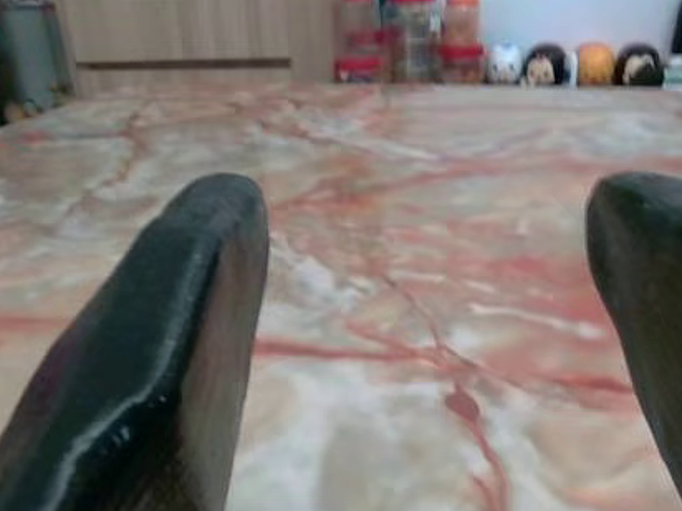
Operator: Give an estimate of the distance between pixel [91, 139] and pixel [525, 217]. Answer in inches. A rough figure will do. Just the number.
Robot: 22
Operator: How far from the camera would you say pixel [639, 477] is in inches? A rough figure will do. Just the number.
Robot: 10
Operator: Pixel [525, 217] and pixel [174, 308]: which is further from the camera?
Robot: pixel [525, 217]
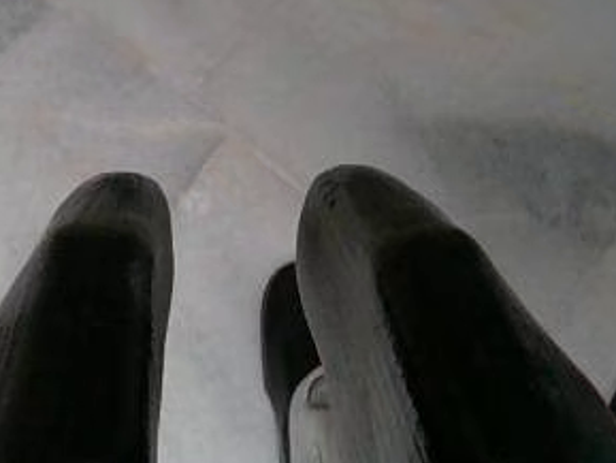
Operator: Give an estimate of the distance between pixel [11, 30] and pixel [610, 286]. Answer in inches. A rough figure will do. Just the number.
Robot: 20
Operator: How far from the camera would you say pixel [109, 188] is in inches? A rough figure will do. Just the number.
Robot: 4
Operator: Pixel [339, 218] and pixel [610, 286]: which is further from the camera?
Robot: pixel [610, 286]
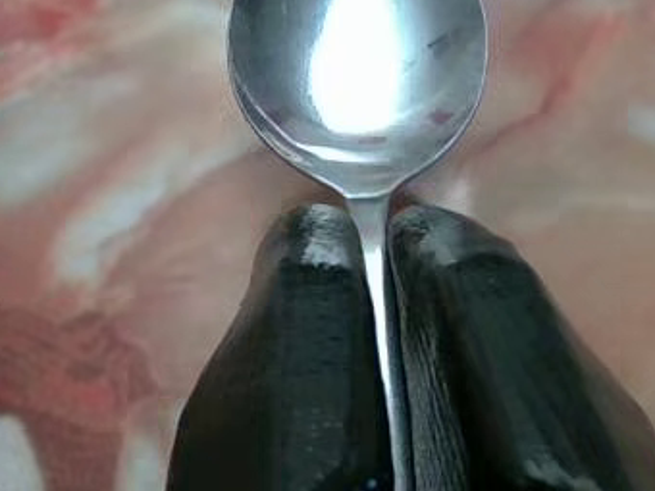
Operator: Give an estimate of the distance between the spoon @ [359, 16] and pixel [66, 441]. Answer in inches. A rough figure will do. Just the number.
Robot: 3
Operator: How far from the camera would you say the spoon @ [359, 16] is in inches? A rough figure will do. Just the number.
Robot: 5
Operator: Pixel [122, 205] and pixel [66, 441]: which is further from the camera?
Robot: pixel [122, 205]
